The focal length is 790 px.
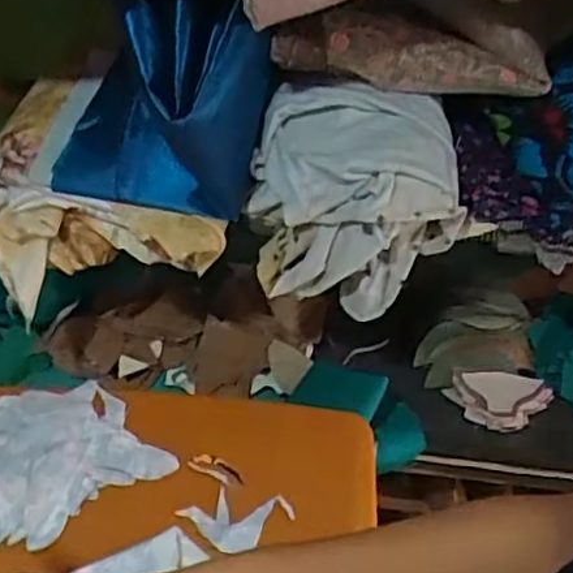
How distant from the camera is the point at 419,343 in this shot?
926 mm

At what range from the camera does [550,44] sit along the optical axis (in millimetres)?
820

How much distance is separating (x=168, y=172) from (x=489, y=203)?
29.7cm

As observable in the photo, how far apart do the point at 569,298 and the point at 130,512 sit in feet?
2.018

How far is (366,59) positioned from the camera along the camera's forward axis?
27.99 inches

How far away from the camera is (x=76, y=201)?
28.96 inches

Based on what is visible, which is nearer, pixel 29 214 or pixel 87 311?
pixel 29 214

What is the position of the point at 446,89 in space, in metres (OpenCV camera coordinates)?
(0.148, -0.183, 0.730)

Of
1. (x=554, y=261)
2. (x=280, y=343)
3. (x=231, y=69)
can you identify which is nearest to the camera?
(x=231, y=69)

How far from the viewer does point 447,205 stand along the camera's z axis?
0.688 meters

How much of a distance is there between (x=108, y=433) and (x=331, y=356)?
0.306 m

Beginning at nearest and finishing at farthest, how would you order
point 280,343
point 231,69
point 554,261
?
point 231,69, point 554,261, point 280,343

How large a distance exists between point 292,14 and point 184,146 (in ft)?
0.438

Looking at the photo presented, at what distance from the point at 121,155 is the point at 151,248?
91mm

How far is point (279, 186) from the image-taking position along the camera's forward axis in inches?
28.17

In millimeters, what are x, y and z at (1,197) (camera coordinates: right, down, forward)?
(-273, -86, 765)

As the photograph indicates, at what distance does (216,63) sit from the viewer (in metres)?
0.627

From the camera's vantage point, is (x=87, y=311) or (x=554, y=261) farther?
(x=87, y=311)

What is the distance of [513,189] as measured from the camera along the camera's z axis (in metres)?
0.702

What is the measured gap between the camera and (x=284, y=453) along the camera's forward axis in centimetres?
73.5

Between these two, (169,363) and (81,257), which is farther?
(169,363)

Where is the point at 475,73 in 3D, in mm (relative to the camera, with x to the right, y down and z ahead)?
(171, -192, 709)

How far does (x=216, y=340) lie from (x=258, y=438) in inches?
10.07
